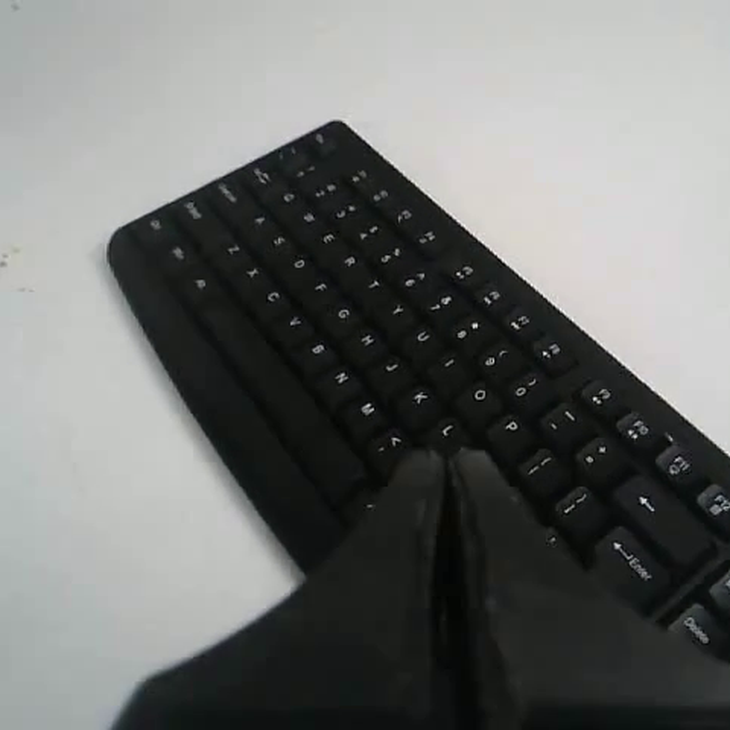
Prompt: Check whether the keyboard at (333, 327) sits less than 100 mm away from the jaw tips.
Response: no

